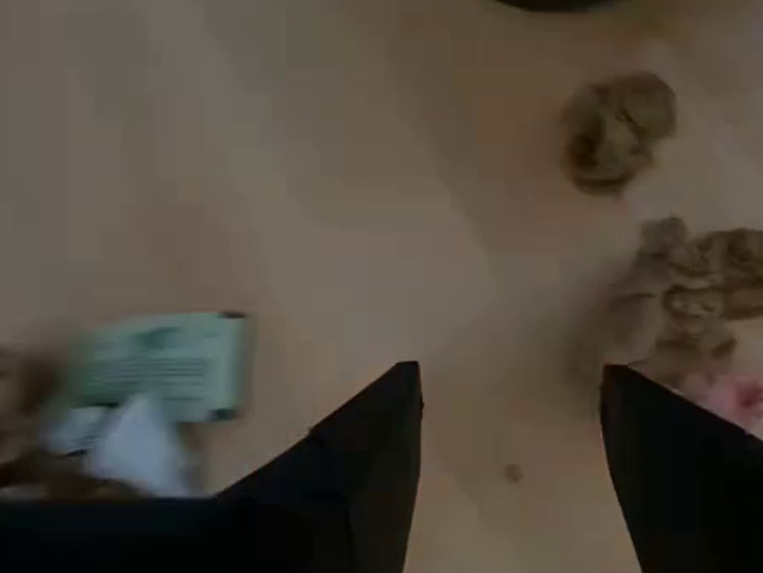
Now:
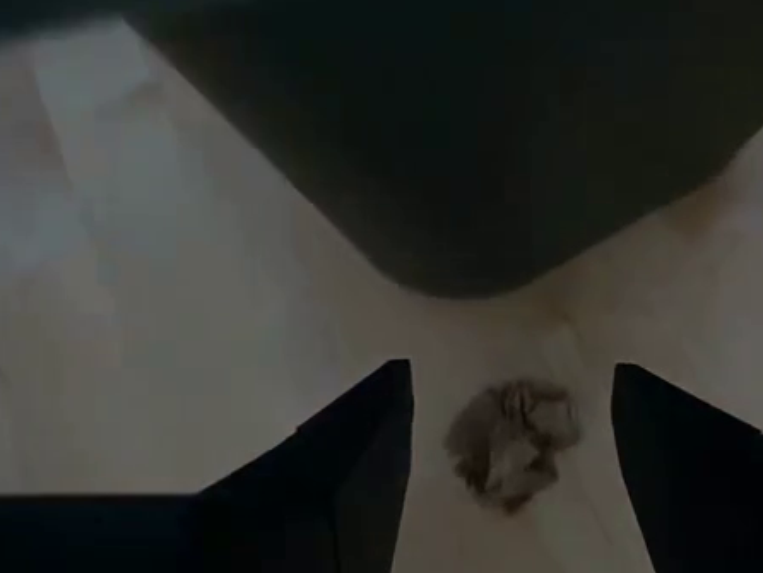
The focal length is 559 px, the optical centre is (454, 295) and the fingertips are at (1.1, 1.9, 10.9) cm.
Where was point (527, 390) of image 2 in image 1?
[627, 87]
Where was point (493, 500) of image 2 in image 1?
[586, 186]
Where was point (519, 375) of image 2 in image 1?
[619, 74]
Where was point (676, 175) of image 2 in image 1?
out of view
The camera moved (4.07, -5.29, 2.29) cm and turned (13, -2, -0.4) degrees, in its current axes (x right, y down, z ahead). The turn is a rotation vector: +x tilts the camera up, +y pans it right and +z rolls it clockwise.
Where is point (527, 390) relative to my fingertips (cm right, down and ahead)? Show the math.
Same point in image 1: (627, 87)
Lens distortion: small
Without the rotation = (627, 87) rotated by (-13, 2, 0.4) degrees = (639, 222)
Disparity in y = 222 − 390 = -168 px
Pixels from centre = 222 − 295 = -73 px
Depth = (focal length × move down − pixels from centre × move ahead) ÷ disparity = (559 × (-5.29) − (-73) × 2.29) ÷ (-168) = (-2957.11 − (-167.17)) ÷ (-168) = -2789.94 ÷ (-168) = 16.6 cm
Right of the camera = (x − centre x) × depth ÷ focal length = (527 − 454) × 16.6 ÷ 559 = 2.2 cm
Down from the camera = (y − centre y) × depth ÷ focal length = (390 − 295) × 16.6 ÷ 559 = 2.8 cm
From the fingertips = (right, down, depth) − fingertips = (2.2, 2.8, 16.6) − (1.1, 1.9, 10.9) = (1.1, 0.9, 5.7) cm
Would the fingertips close on that exact spot? no
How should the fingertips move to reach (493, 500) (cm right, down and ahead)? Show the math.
Same point in image 1: (586, 186)
Lens distortion: small
Without the rotation = (586, 186) rotated by (-13, 2, 0.4) degrees = (605, 315)
Disparity in y = 315 − 500 = -185 px
Pixels from centre = 315 − 295 = 20 px
Depth = (focal length × move down − pixels from centre × move ahead) ÷ disparity = (559 × (-5.29) − 20 × 2.29) ÷ (-185) = (-2957.11 − 45.8) ÷ (-185) = -3002.91 ÷ (-185) = 16.2 cm
Right of the camera = (x − centre x) × depth ÷ focal length = (493 − 454) × 16.2 ÷ 559 = 1.1 cm
Down from the camera = (y − centre y) × depth ÷ focal length = (500 − 295) × 16.2 ÷ 559 = 5.9 cm
From the fingertips = (right, down, depth) − fingertips = (1.1, 5.9, 16.2) − (1.1, 1.9, 10.9) = (0.0, 4.0, 5.3) cm
Would the fingertips close on that exact spot? no
